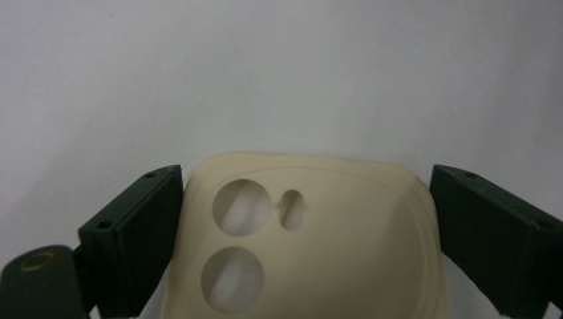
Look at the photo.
> Who is nearer to the camera, the cream phone case at (332, 253) or the point at (53, 156)?
The cream phone case at (332, 253).
> Next: the point at (25, 56) or the point at (226, 227), which is closer to the camera?
The point at (226, 227).
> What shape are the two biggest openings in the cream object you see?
Round, like circles
> Which lies at the greater depth: the point at (420, 251) or the point at (290, 64)?
The point at (290, 64).
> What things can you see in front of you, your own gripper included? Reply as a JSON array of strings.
["cream case-like object with holes", "black gripper fingers", "plain pale surface"]
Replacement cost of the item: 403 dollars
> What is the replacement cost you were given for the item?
403 dollars
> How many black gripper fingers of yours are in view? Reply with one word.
Two
> So how far away from us is the point at (329, 24) in this picture?
About 5.2 inches.
